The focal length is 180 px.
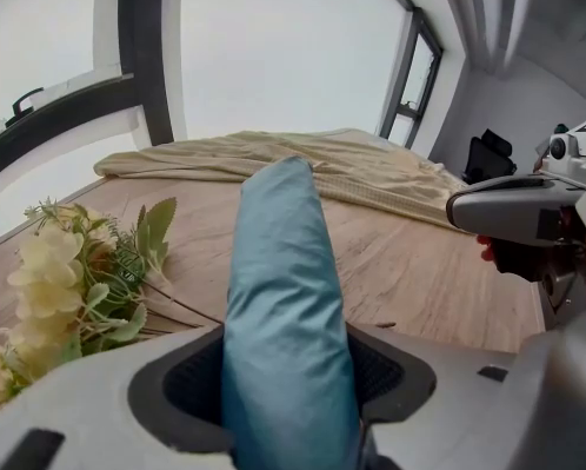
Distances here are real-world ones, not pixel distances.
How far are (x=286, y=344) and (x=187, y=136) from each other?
796mm

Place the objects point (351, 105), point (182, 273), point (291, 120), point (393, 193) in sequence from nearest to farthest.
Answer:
1. point (182, 273)
2. point (393, 193)
3. point (291, 120)
4. point (351, 105)

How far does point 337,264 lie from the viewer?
0.542ft

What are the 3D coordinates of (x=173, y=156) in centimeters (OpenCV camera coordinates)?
(-21.3, -14.4, 26.6)

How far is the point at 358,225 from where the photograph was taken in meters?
0.21

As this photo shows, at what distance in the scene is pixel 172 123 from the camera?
19.13 inches

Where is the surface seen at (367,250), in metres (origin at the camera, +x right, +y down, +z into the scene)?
(0.081, 0.016, 0.185)

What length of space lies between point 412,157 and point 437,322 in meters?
0.52

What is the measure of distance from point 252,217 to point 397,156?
0.53 metres

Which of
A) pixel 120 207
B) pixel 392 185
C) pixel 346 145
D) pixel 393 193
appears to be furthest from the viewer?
pixel 346 145

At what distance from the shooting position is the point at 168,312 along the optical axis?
10.7cm

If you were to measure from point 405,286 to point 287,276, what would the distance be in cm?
13.7

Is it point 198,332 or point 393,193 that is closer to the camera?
point 198,332

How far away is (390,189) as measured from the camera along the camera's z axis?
277 millimetres

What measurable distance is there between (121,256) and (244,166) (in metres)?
0.20

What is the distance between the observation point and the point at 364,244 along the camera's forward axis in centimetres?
19.0

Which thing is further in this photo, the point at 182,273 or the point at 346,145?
the point at 346,145

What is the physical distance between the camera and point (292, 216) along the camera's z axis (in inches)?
4.28

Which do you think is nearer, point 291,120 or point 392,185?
point 392,185

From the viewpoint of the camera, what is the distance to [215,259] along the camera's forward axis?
0.15 metres

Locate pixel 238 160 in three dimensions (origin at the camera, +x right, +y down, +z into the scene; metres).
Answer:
(-0.085, -0.117, 0.259)

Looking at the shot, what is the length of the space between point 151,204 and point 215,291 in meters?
0.16

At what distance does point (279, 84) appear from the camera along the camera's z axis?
26.71 inches
